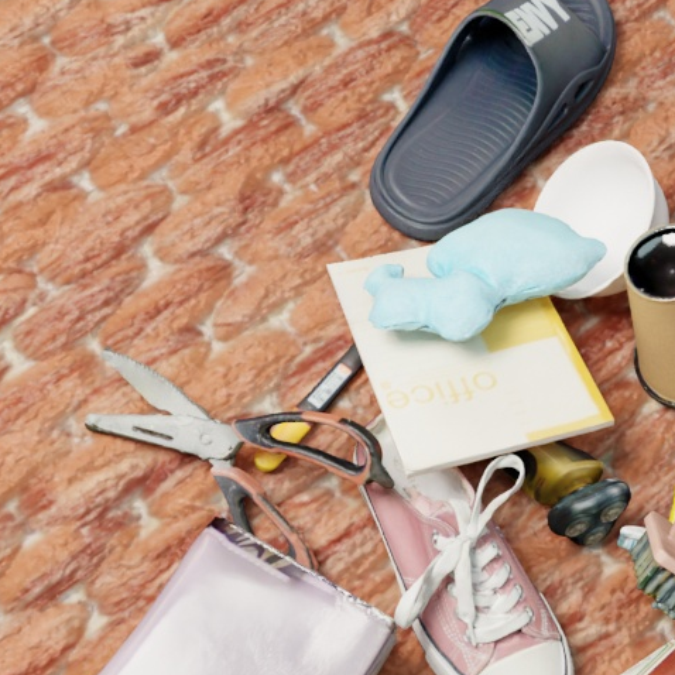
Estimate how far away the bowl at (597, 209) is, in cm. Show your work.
Opposite edges: (602, 140), (602, 295)
Actual size across the line of sight ~ 11.4 cm
Apparent size = 295 - 140 = 155 px
Focal length ~ 1300 px
Distance from the camera = focal length * actual size / apparent size = 1300 * 11.4 / 155 = 95.6 cm
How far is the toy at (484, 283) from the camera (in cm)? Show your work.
Opposite edges: (374, 326), (575, 230)
Actual size across the line of sight ~ 15.5 cm
Apparent size = sqrt((575 - 374)**2 + (326 - 230)**2) = 223 px
Distance from the camera = focal length * actual size / apparent size = 1300 * 15.5 / 223 = 90.4 cm
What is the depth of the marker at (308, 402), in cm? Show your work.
Opposite edges: (357, 349), (257, 470)
Actual size across the line of sight ~ 11.0 cm
Apparent size = sqrt((357 - 257)**2 + (470 - 349)**2) = 157 px
Distance from the camera = focal length * actual size / apparent size = 1300 * 11.0 / 157 = 91.1 cm
